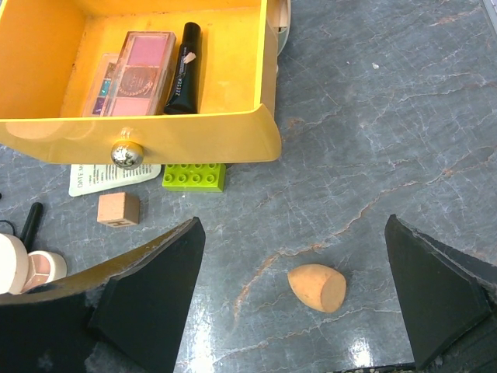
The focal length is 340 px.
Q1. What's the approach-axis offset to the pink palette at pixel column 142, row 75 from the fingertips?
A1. 180 millimeters

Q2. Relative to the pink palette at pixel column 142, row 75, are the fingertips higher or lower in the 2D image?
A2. lower

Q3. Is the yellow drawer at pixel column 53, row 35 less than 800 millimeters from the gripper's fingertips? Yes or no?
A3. yes

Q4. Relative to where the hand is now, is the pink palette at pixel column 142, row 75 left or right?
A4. left

